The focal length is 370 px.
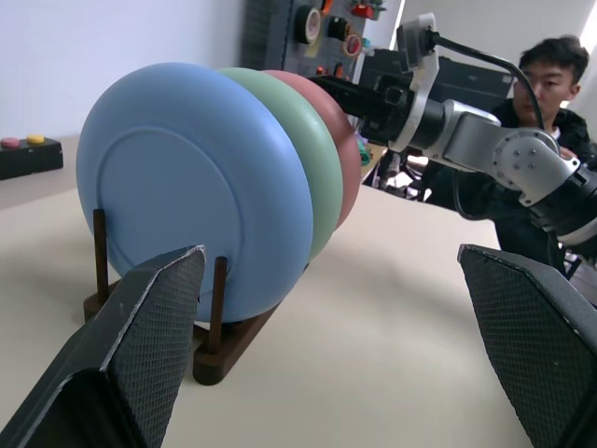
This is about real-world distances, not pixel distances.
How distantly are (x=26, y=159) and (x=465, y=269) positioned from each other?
0.56 meters

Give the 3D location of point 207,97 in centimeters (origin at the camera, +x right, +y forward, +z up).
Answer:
(-4.9, 19.8, 7.0)

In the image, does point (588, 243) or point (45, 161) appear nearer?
point (588, 243)

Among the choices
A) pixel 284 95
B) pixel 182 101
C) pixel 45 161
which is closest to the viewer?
pixel 182 101

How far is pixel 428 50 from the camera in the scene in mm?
298

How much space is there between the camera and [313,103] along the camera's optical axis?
29.8 cm

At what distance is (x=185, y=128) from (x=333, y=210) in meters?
0.12

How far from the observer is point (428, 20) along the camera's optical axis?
0.952 ft

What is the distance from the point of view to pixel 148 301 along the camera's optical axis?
0.07 metres

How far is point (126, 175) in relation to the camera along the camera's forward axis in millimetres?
224

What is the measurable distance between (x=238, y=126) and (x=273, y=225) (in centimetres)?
5.8

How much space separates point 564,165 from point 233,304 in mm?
294

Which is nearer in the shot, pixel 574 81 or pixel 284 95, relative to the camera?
pixel 284 95

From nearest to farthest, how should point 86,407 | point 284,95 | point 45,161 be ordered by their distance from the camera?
point 86,407 < point 284,95 < point 45,161

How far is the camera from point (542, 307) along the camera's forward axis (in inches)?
2.68

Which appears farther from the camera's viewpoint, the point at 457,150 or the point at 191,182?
the point at 457,150

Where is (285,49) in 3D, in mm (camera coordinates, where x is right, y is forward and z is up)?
(-33, 1014, 497)

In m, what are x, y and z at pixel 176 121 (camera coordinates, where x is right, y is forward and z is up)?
(-0.066, 0.200, 0.058)

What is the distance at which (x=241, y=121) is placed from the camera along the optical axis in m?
0.20

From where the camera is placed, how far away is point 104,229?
24.2 centimetres

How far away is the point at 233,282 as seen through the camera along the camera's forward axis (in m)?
0.23

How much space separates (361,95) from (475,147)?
0.381 feet

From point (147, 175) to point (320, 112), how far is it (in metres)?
0.15
